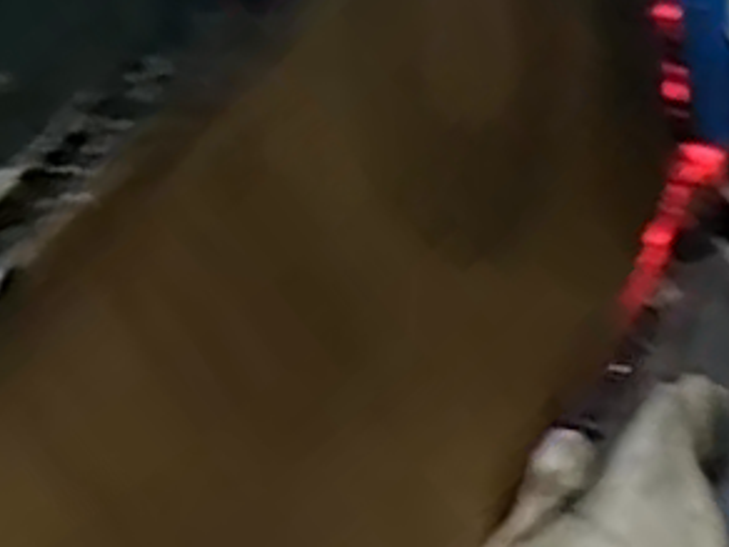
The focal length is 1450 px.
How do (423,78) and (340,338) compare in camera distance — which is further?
(423,78)

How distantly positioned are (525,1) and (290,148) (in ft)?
0.685

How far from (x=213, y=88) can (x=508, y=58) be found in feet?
0.756

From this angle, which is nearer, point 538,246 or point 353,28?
point 353,28

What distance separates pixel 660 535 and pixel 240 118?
306mm

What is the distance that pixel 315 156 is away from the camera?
21.98 inches

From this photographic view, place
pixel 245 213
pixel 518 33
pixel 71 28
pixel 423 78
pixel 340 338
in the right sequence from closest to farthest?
1. pixel 71 28
2. pixel 245 213
3. pixel 340 338
4. pixel 423 78
5. pixel 518 33

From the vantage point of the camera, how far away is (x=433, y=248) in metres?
0.631

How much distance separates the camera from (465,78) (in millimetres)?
658

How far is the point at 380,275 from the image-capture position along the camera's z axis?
1.962 ft

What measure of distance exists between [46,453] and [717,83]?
21.35 inches

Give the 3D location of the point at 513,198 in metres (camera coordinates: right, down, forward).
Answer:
(0.071, -0.036, 0.696)

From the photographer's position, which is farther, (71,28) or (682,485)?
(682,485)

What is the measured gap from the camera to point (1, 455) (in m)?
0.422

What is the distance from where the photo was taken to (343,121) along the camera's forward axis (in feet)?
1.894

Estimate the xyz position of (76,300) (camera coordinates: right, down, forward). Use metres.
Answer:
(-0.083, 0.009, 0.445)

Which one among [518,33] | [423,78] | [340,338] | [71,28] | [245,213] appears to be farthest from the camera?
[518,33]

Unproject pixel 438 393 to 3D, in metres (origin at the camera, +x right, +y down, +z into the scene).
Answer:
(0.032, 0.052, 0.630)

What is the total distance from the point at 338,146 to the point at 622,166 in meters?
0.288

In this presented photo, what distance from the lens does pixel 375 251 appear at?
595 mm

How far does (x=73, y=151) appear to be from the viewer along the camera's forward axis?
1.461 feet

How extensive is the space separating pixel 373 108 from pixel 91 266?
18.2cm

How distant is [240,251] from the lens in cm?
50.5
